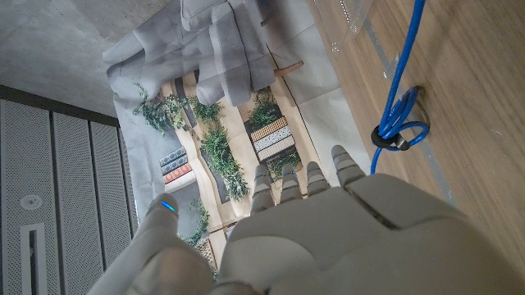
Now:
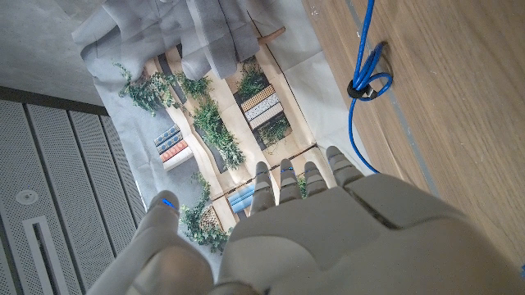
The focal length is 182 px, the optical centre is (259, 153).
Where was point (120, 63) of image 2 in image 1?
[139, 83]
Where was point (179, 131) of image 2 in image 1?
[185, 154]
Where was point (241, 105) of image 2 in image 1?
[251, 134]
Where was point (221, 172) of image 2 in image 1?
[222, 202]
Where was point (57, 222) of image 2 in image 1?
[54, 231]
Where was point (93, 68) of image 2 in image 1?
[115, 85]
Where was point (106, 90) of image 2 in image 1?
[122, 107]
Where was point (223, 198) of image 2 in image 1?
[221, 232]
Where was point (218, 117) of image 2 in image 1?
[226, 144]
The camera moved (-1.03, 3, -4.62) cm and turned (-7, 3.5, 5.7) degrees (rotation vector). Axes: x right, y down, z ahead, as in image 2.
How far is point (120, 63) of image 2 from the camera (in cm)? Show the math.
Same point in image 1: (139, 83)
Lens distortion: small, but non-square pixels can throw off triangulation
Depth ≈ 77.4 cm
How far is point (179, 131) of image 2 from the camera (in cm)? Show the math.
Same point in image 1: (185, 154)
Lens distortion: small
With the camera's turn undone = (185, 154) rotated by (7, -3.5, -5.7) degrees = (171, 140)
Disparity in y = 140 - 131 = 9 px, too small to triangulate
Depth ≈ 74.6 cm
